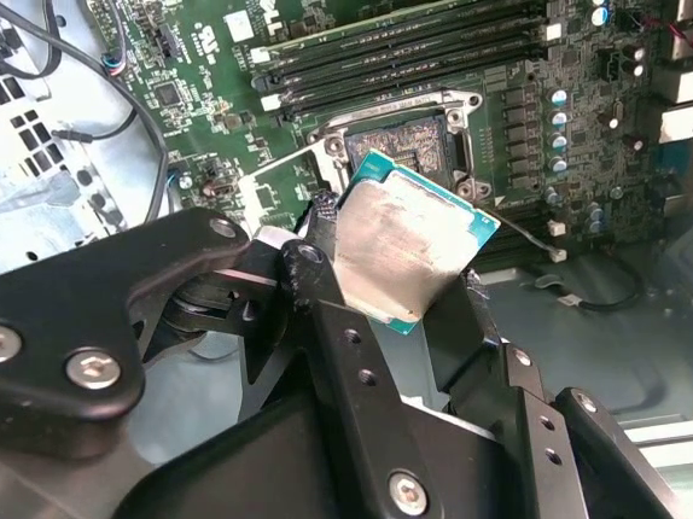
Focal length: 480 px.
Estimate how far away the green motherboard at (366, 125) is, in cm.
28.1
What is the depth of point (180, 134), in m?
0.285
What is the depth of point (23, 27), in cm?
23.4
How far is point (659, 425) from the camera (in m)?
0.209
